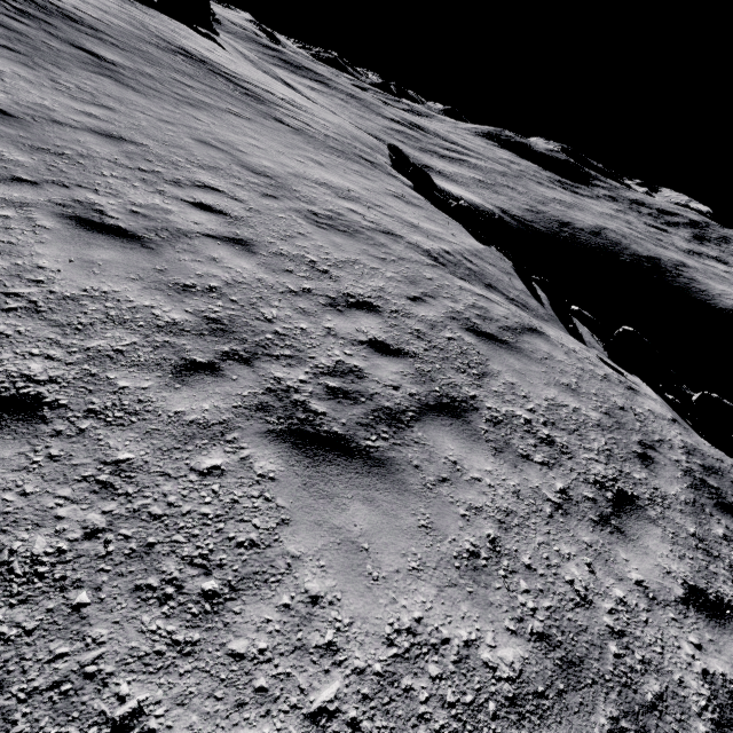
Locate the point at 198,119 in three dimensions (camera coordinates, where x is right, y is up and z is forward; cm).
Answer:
(-486, 715, 1062)

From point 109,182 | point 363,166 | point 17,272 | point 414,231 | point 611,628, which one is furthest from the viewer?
point 363,166

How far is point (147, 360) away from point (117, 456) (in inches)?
40.7

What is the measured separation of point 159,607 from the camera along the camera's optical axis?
201 cm

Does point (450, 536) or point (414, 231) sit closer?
point (450, 536)

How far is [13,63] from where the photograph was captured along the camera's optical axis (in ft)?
27.0

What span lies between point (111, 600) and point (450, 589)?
2.14 m

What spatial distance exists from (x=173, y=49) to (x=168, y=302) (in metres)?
21.8

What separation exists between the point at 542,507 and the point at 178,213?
6385 millimetres

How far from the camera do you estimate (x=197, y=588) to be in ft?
7.02

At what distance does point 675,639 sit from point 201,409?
437cm

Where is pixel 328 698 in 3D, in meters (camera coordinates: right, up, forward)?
(-0.21, -1.79, 1.97)

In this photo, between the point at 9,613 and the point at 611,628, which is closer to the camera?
the point at 9,613

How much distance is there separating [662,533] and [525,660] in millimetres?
2637

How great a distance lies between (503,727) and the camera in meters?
2.15

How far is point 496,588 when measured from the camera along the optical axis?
2.81 metres

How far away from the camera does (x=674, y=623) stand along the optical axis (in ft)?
10.3

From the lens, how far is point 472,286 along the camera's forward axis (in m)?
8.34

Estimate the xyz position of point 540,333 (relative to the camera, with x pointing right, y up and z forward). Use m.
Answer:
(3.48, 0.65, 7.35)

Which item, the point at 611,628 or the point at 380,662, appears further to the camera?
the point at 611,628

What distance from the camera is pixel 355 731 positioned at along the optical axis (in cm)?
191

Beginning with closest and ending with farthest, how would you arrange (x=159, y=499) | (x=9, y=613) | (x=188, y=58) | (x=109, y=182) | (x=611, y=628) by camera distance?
(x=9, y=613), (x=159, y=499), (x=611, y=628), (x=109, y=182), (x=188, y=58)

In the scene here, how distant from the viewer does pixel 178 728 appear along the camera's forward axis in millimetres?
1704
